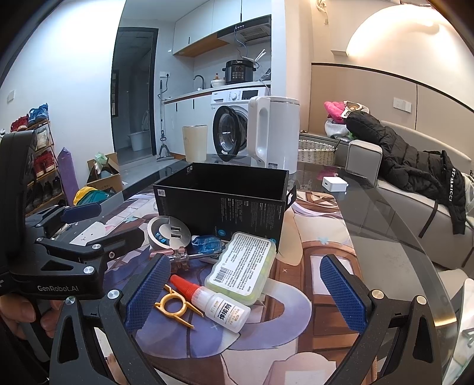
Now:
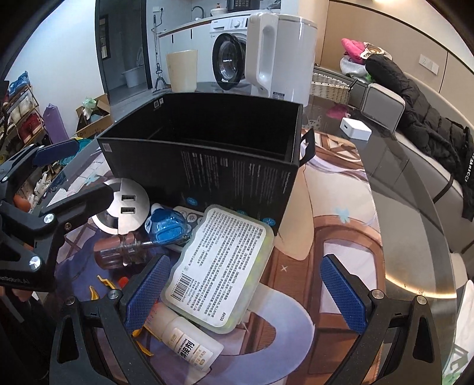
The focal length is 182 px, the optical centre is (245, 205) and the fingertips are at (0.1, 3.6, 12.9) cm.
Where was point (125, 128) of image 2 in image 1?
[170, 183]
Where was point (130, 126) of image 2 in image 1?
[173, 182]
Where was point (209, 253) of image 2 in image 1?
[237, 255]
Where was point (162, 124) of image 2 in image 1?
[191, 185]
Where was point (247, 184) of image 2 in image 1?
[258, 216]
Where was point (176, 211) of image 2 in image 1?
[212, 237]
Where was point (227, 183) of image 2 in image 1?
[247, 216]
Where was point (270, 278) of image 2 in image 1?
[276, 275]
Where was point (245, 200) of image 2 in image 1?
[257, 227]
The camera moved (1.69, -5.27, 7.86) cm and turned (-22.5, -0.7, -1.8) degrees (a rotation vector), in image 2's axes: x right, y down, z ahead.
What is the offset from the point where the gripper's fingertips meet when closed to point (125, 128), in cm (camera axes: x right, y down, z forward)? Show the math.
Same point in image 1: (170, 183)
Lens distortion: too large to triangulate
Depth by eye ≈ 14.9 cm
Right of the camera ≈ -12.7 cm
Down from the camera ≈ -8.2 cm
Offset = (right, down, depth) - fingertips = (-12.7, -8.2, 14.9) - (0.1, 3.6, 12.9) = (-12.8, -11.8, 2.0) cm
Would closing now pinch that exact spot? no
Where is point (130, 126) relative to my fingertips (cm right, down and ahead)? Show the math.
Same point in image 1: (173, 182)
Lens distortion: too large to triangulate
Depth by eye ≈ 15.5 cm
Right of the camera ≈ -12.6 cm
Down from the camera ≈ -8.6 cm
Offset = (right, down, depth) - fingertips = (-12.6, -8.6, 15.5) - (0.1, 3.6, 12.9) = (-12.7, -12.2, 2.6) cm
Would closing now pinch that exact spot? no
